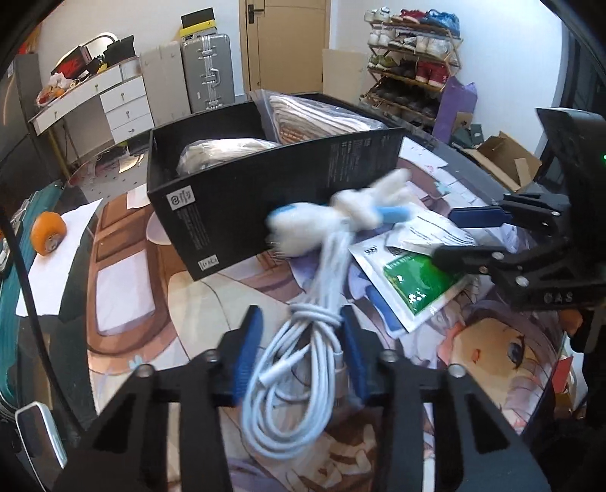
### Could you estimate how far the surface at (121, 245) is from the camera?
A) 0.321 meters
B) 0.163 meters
B

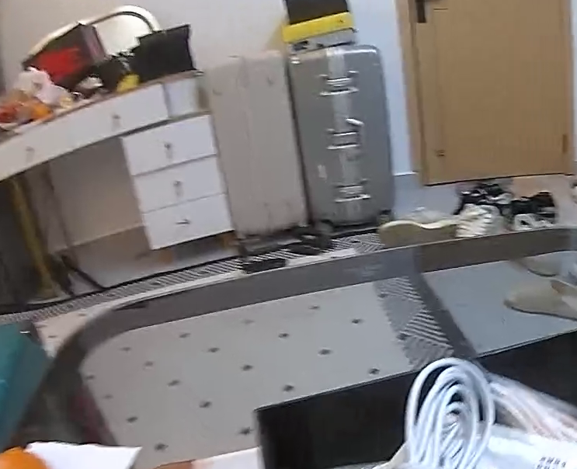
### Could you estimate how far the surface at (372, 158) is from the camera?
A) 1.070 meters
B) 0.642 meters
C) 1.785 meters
C

